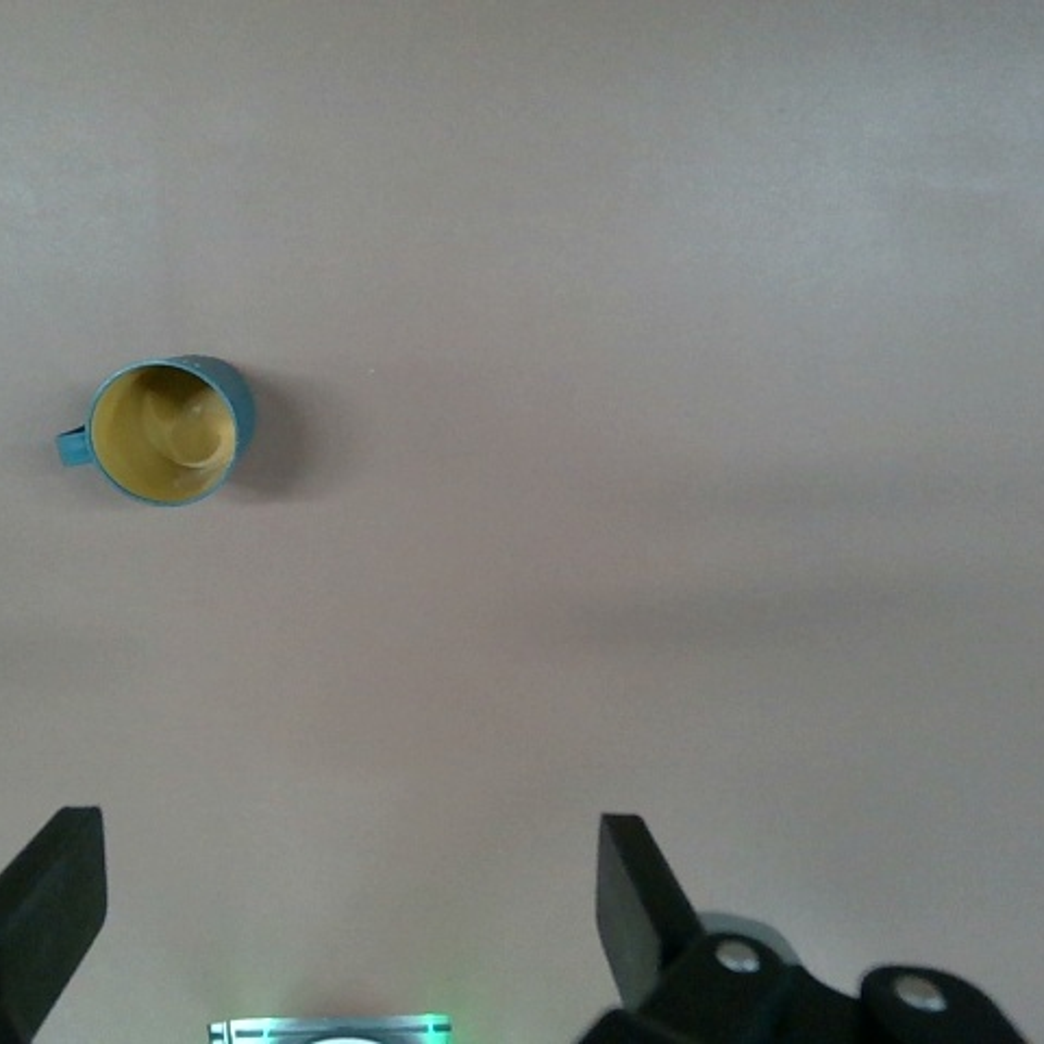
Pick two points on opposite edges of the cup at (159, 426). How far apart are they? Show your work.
Real size ≈ 8.8 cm
Edges: (126, 494), (194, 355)
Size in pixels = √((194 − 126)² + (494 − 355)²) = 155 px
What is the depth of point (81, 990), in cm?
67.2
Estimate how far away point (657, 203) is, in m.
0.523
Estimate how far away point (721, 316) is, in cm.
54.2
